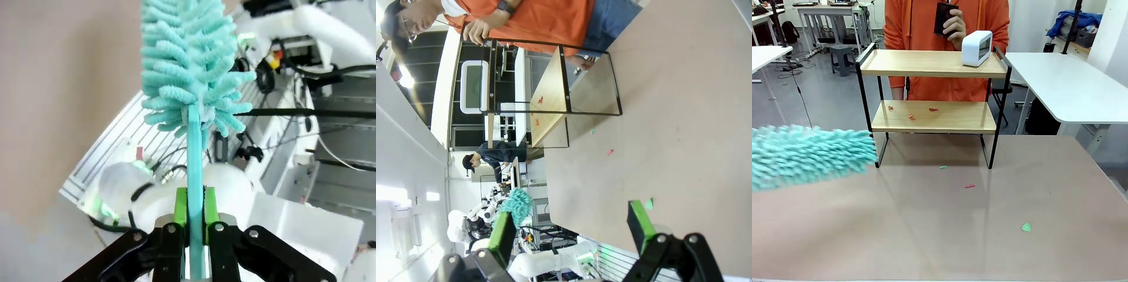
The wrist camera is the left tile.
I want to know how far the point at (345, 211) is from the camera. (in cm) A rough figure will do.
188 cm

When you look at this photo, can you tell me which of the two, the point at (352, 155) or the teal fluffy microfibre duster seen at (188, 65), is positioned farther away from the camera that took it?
The point at (352, 155)

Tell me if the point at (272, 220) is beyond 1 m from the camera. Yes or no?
No

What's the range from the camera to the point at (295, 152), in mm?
1071 mm

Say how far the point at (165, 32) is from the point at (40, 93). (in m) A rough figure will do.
0.33 m

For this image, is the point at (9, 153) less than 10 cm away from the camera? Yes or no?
No

